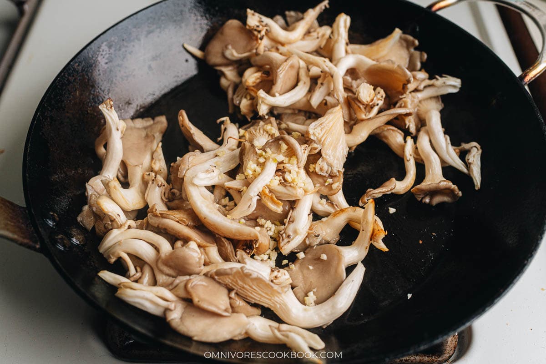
In this picture, how far from the camera is the mushroom cap near (205, 323), in mm? Answer in JSON. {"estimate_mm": 378}
Length of the mushroom cap near (205, 323), in mm? Answer in JSON. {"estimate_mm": 46}
Depth to the oyster mushroom near (287, 297), please. [mm] Answer in JSON. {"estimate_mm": 402}
